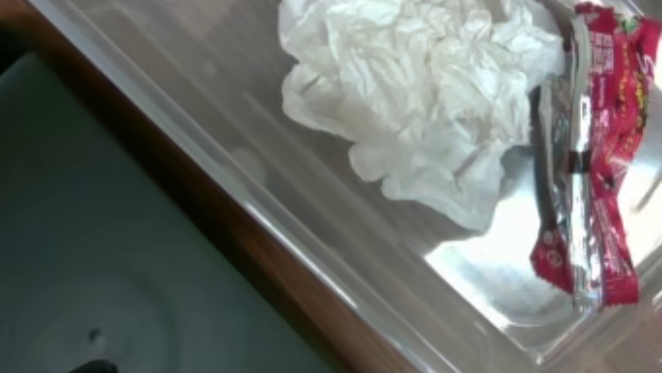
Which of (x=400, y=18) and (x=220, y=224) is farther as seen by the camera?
(x=220, y=224)

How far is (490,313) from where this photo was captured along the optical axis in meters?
0.311

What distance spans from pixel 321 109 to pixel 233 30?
0.241ft

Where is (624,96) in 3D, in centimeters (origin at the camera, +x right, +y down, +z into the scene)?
(12.9, -4.0, 26.2)

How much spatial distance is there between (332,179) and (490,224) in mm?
81

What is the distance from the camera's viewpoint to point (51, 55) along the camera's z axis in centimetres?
33.2

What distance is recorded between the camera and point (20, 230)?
342 mm

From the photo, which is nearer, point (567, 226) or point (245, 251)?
point (567, 226)

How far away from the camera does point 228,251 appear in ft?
1.083

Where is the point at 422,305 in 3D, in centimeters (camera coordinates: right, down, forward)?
(4.6, 6.0, 31.5)

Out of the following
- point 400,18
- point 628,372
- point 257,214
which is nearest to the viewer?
point 257,214

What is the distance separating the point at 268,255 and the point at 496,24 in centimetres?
15.9

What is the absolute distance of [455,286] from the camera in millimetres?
312

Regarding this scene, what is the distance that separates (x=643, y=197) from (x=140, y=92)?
23.1 cm

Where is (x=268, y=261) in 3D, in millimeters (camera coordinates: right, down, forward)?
(-30, 38, 328)

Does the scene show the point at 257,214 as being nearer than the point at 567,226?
Yes

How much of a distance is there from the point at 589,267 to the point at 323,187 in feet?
0.433

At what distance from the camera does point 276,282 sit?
32.8cm

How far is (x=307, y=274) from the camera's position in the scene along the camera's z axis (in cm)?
32.5

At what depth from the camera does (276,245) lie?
1.070 ft

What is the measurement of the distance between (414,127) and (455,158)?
23 mm

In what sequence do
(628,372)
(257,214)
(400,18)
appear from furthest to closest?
1. (628,372)
2. (400,18)
3. (257,214)

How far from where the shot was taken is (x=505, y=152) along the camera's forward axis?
29.6cm
